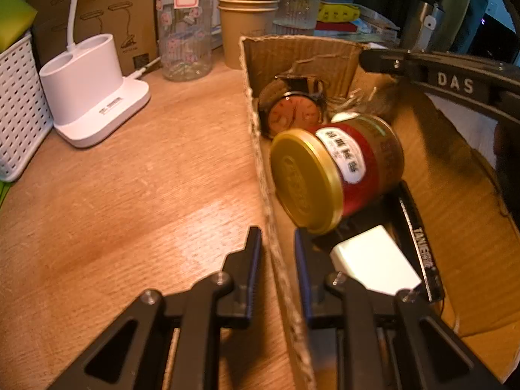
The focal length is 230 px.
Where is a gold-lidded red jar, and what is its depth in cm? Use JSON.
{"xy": [328, 170], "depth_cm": 9.8}
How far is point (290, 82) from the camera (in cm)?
19.8
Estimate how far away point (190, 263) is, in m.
0.117
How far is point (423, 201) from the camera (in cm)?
14.3
